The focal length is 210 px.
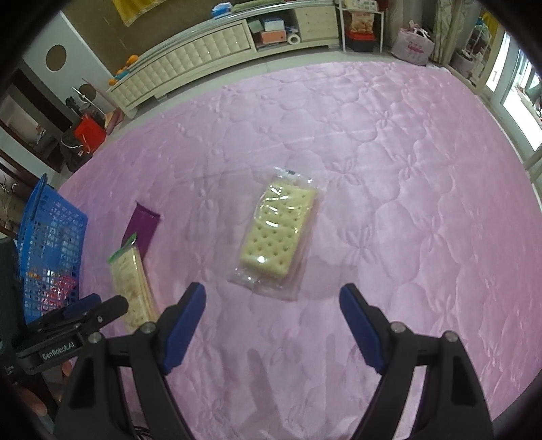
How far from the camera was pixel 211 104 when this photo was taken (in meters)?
0.287

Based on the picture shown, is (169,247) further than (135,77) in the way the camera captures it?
No

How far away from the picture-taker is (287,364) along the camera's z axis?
0.155 meters

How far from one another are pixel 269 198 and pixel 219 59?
1.366m

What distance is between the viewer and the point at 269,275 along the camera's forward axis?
183 millimetres

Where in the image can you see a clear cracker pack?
(276, 233)

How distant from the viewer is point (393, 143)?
0.648 ft

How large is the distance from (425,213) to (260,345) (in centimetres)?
20.5

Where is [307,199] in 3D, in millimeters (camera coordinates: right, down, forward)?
(31, -27, 188)

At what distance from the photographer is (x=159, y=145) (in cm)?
28.5

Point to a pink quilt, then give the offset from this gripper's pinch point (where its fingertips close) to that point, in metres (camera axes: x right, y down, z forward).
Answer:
[372,169], offset (0.103, -0.099, 0.064)

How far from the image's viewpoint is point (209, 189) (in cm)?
22.9

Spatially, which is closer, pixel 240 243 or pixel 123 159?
pixel 240 243

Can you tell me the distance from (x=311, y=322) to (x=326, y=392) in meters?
0.072

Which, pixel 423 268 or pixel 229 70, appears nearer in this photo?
pixel 423 268

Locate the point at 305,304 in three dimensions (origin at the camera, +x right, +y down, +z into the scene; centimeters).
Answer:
(2.8, 6.6, 17.0)

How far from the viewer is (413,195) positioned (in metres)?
0.176

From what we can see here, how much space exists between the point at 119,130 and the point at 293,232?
1820 mm

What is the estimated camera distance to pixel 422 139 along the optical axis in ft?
0.624
